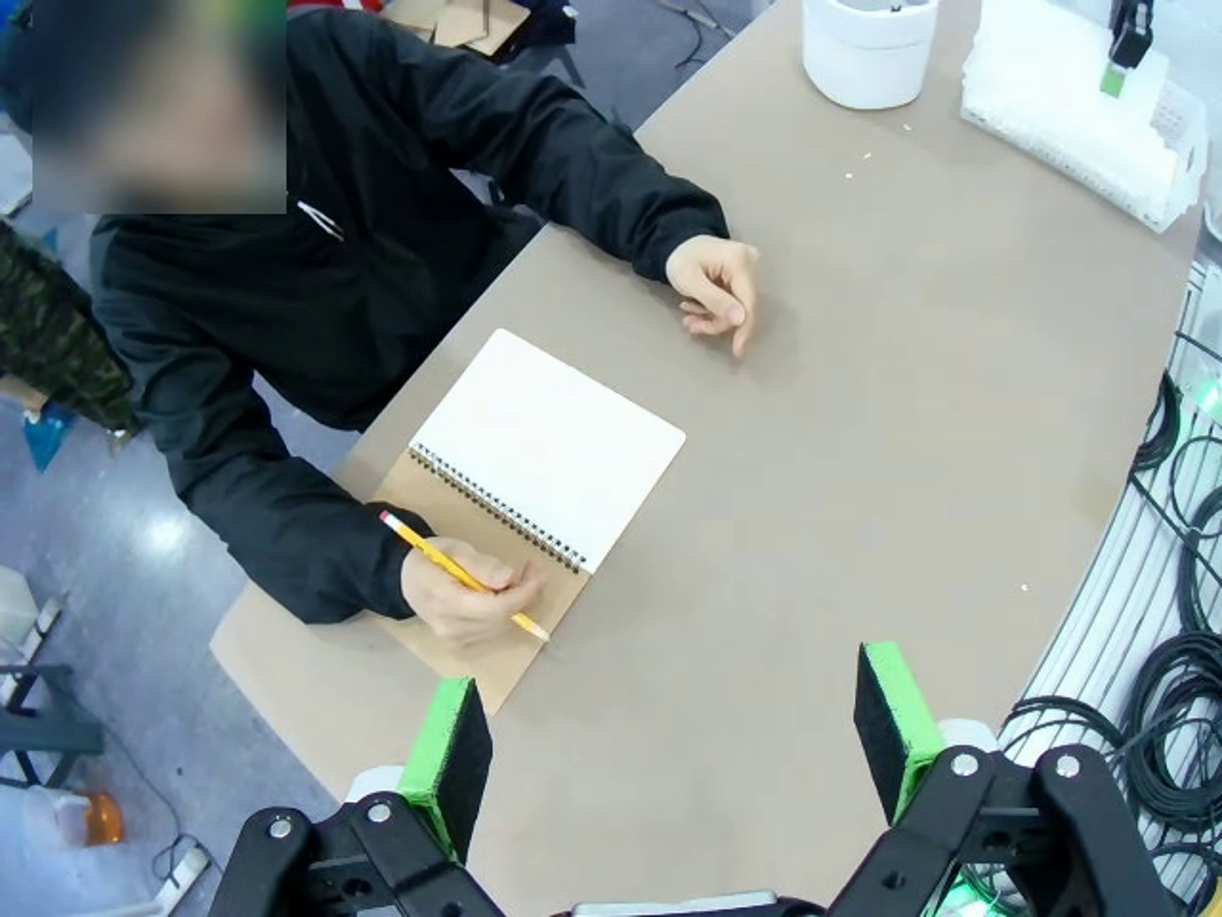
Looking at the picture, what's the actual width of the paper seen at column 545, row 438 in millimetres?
132 mm.
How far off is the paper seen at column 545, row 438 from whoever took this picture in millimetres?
591 mm.
